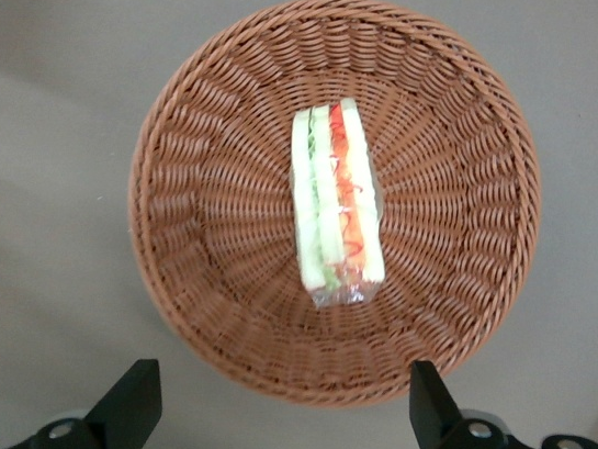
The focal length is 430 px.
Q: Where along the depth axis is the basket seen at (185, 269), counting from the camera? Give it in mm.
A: Roughly 333 mm.
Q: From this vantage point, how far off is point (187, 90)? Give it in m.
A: Roughly 0.305 m.
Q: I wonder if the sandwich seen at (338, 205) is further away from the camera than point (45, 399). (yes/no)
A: No.
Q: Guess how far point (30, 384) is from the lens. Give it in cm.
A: Roughly 38.3 cm.
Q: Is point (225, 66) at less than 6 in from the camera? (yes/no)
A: No.
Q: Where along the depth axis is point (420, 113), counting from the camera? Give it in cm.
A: Roughly 33.5 cm.
